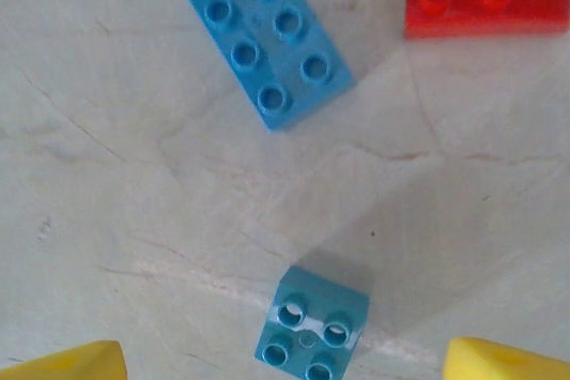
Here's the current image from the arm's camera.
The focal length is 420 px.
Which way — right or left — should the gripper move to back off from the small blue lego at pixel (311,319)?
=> Left
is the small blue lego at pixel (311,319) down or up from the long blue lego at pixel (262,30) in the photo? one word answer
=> Down
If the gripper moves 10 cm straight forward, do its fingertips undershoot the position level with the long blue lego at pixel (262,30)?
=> No
